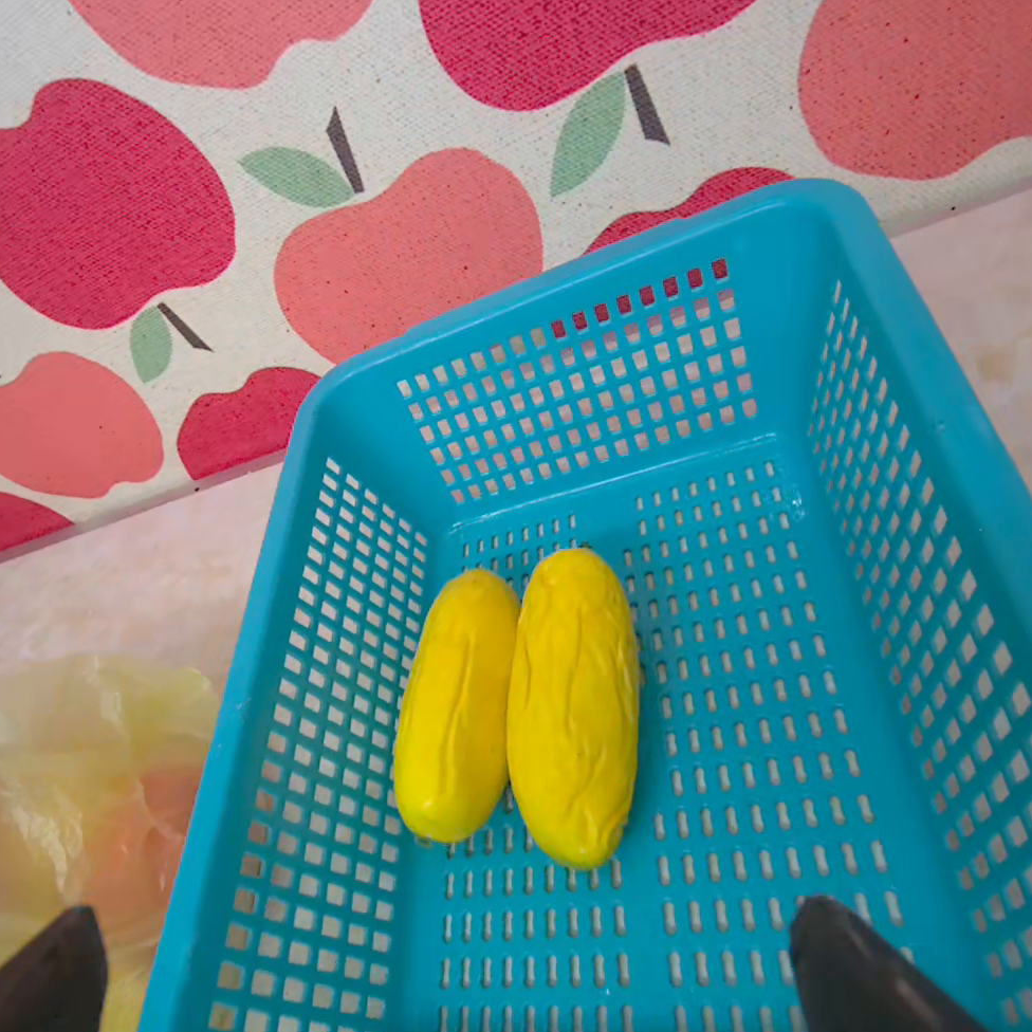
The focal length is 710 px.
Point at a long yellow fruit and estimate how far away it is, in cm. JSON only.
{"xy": [575, 690], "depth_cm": 27.9}
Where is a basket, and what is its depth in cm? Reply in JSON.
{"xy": [427, 1021], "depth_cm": 27.8}
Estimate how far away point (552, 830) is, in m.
0.263
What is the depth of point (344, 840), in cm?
28.9
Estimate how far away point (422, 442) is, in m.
0.390
